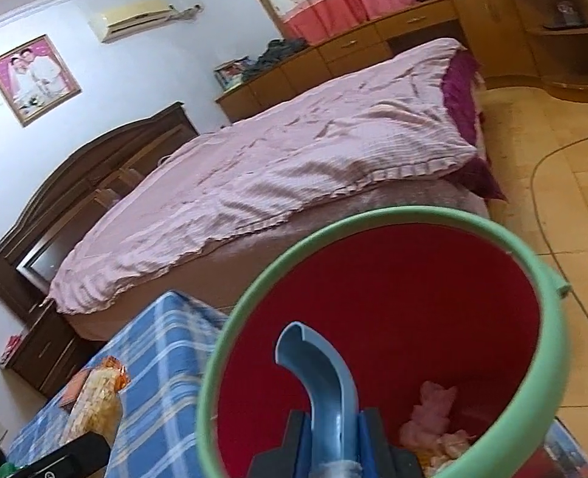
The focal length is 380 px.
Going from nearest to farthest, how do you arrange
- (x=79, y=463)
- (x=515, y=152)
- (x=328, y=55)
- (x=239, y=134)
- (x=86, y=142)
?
(x=79, y=463)
(x=515, y=152)
(x=239, y=134)
(x=86, y=142)
(x=328, y=55)

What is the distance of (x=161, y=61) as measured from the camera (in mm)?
3017

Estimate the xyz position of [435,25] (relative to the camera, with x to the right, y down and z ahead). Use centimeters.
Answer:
(96.2, -166.6, 232.9)

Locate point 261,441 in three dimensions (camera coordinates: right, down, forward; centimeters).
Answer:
(-2.8, 15.4, 25.7)

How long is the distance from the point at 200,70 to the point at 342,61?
1450mm

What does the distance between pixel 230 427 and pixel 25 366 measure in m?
1.838

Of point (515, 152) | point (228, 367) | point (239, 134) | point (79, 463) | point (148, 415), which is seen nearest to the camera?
point (79, 463)

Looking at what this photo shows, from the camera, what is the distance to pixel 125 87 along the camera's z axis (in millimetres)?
2683

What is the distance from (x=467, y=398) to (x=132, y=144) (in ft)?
9.266

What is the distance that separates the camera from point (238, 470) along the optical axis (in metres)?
0.200

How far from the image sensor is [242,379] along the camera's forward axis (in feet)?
0.899

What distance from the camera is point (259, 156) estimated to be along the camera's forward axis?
50.72 inches

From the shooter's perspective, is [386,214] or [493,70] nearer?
[386,214]

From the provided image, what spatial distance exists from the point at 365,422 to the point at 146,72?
3.444 m

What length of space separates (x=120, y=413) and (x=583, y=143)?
6.008 feet

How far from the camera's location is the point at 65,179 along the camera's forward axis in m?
2.150

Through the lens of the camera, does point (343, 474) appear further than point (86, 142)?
No

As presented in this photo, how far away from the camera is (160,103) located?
2.952 meters

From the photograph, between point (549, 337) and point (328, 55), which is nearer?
point (549, 337)

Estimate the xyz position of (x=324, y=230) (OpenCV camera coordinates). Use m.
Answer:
(0.025, -0.007, 0.310)

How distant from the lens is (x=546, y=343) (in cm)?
12.6

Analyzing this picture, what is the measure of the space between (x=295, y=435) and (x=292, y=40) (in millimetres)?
3452

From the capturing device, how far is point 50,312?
1.622 meters
